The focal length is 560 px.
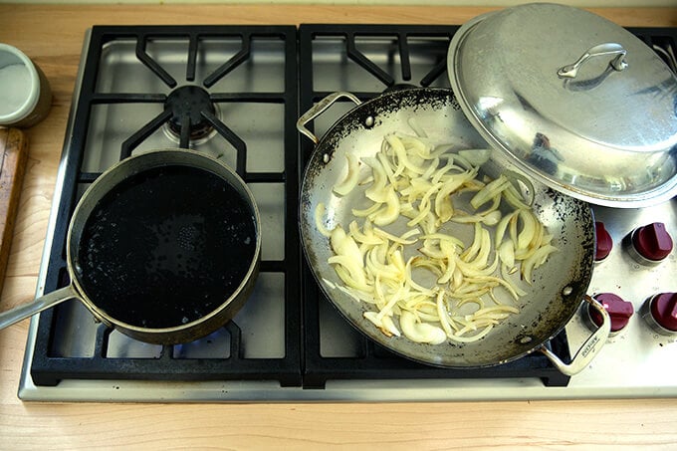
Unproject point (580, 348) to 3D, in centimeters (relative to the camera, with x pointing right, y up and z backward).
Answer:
(28, -14, -66)

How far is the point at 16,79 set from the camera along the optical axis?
2.85ft

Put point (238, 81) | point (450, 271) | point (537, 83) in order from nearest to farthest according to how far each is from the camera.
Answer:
1. point (537, 83)
2. point (450, 271)
3. point (238, 81)

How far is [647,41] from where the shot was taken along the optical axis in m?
0.94

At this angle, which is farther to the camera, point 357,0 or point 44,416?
point 357,0

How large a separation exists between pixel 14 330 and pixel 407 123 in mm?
628

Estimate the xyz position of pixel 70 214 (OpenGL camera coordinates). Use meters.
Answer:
(-0.37, 0.02, -0.78)

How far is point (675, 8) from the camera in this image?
3.38 ft

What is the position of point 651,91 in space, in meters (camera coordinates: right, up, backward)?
(0.37, 0.16, -0.66)

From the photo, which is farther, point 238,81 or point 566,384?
point 238,81

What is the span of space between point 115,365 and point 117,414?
7 cm

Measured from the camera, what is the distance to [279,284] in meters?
0.78

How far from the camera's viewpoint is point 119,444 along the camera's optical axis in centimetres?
69

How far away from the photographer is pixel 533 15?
70 centimetres

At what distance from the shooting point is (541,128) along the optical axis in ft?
2.10

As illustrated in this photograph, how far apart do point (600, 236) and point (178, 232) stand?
574 millimetres

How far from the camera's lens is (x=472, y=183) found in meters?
0.86

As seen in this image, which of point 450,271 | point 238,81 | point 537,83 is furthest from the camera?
point 238,81

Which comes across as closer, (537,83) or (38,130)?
(537,83)

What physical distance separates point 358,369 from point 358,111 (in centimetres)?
38

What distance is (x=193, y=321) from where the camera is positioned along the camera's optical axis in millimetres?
643

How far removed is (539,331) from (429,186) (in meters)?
0.26

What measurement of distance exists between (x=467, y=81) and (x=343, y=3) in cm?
40
